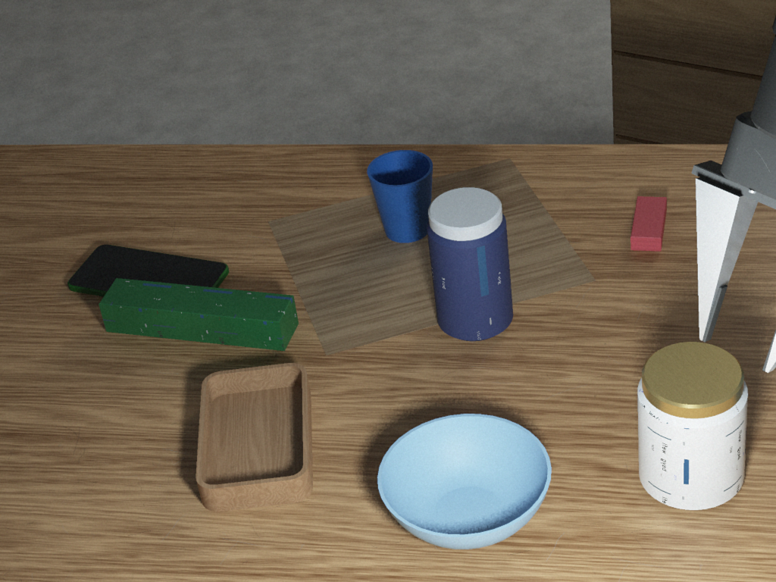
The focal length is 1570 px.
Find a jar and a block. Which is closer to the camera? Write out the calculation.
Jar: at (692, 425), depth ≈ 122.8 cm
Block: at (649, 223), depth ≈ 158.0 cm
Depths: 122.8 < 158.0
Closer to the camera: jar
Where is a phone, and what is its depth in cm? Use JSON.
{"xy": [142, 269], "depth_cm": 162.8}
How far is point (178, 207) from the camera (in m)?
1.727
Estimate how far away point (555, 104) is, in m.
3.207
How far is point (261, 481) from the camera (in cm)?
133.2
